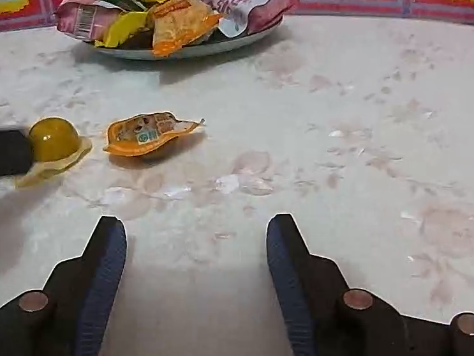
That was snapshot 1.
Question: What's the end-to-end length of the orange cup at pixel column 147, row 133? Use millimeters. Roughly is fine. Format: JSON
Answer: {"answer_mm": 42}

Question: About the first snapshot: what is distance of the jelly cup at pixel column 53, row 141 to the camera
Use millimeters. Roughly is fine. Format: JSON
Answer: {"answer_mm": 181}

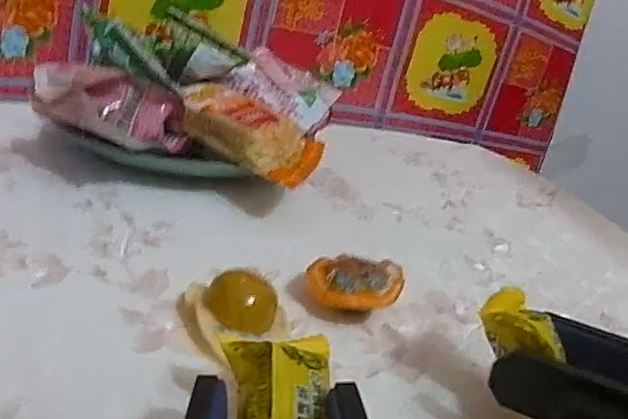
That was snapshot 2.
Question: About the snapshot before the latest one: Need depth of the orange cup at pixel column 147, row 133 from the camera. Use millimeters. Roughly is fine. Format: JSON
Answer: {"answer_mm": 172}

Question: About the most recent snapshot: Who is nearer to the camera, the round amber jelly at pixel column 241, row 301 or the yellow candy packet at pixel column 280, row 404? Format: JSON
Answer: {"answer": "yellow candy packet"}

